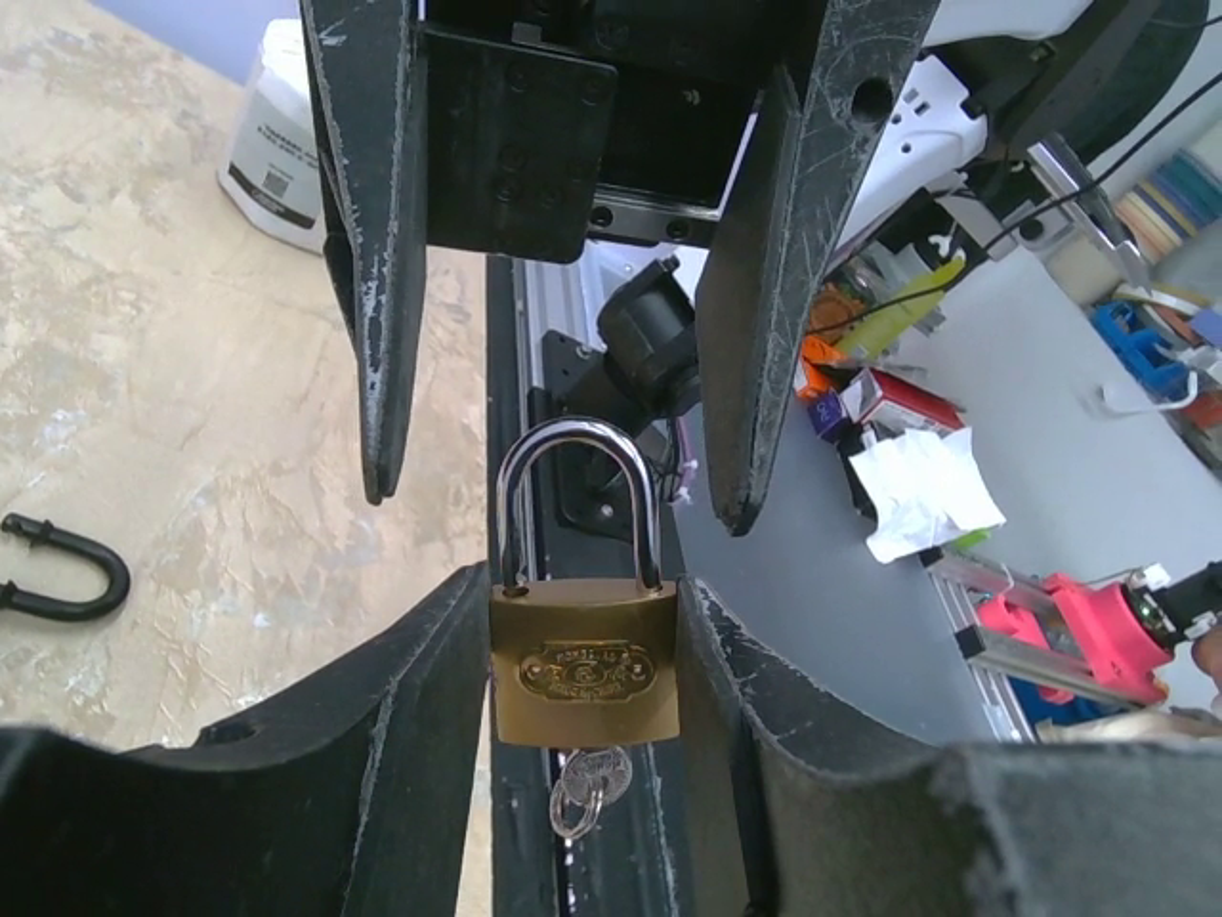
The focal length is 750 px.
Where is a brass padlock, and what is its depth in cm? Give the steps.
Pixel: (583, 648)
Edge pixels: (584, 419), (584, 747)
Apparent size = 747 − 419 = 328 px
Real size ≈ 6.6 cm
Depth = focal length × real size / apparent size = 750 × 6.6 / 328 = 15.1 cm
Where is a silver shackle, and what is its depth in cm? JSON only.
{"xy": [587, 430], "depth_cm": 14.6}
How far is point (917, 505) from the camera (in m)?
0.779
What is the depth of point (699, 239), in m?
0.190
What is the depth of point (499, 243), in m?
0.180
